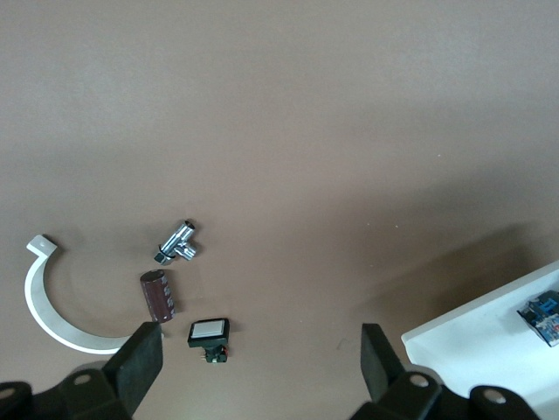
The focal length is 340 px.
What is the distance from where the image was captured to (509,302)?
0.38 m

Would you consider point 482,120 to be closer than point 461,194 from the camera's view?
Yes

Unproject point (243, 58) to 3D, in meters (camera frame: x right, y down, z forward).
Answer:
(-0.040, -0.161, 0.350)

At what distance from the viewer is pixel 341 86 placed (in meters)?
0.36

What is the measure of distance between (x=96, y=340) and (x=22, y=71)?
0.33 m

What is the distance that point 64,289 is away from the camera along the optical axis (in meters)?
0.43

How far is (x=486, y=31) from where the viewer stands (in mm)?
347

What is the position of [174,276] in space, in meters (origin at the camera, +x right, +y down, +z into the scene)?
(-0.137, 0.079, 0.429)

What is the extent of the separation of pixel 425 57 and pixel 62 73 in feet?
1.25

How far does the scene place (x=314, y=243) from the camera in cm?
42.0

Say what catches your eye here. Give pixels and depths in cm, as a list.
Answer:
- brown cylinder [159,293]: 41.1 cm
- white curved strip [45,315]: 42.8 cm
- metal fitting [179,243]: 39.7 cm

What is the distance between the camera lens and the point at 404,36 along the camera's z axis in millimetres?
347

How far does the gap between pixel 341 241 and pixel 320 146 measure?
12.1 centimetres

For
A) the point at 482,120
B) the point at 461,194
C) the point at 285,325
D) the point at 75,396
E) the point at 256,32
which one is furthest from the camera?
the point at 285,325

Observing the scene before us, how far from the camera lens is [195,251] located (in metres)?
0.41

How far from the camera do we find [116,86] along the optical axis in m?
0.35

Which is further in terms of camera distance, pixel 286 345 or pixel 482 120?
pixel 286 345

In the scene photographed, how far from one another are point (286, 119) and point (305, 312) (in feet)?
0.82
